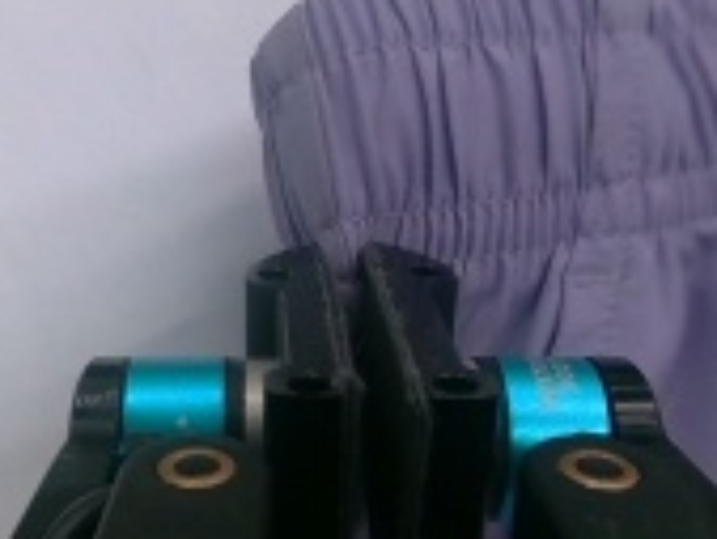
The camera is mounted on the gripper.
- depth to the surface at (112, 95): 142mm.
- est. distance the surface at (651, 273) to the surface at (693, 384): 18mm.
- the surface at (239, 14) z-depth: 156mm.
- viewer distance to the surface at (651, 273): 148mm.
- the surface at (48, 10) z distance from camera: 149mm.
